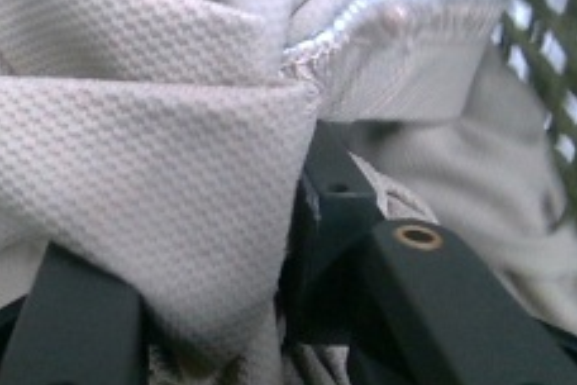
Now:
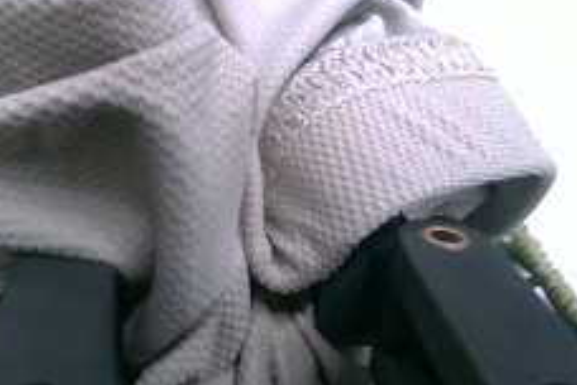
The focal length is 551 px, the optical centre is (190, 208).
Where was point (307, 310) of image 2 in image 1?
moved
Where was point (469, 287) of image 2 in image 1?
on the gripper
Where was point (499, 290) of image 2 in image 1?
on the gripper
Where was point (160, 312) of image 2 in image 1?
moved
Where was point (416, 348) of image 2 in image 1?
on the gripper
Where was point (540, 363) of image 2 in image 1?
on the gripper
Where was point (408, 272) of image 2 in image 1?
on the gripper
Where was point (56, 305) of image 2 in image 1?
on the gripper
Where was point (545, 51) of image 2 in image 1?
out of view
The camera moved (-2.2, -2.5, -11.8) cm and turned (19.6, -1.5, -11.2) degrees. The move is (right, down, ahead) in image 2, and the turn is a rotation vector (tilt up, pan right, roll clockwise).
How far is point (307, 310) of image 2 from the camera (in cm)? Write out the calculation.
Same point in image 1: it moved, so can't triangulate
Estimated depth ≈ 9.4 cm
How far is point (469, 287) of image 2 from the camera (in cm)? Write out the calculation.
Same point in image 1: it moves with the camera, so can't triangulate
Estimated depth ≈ 7.0 cm
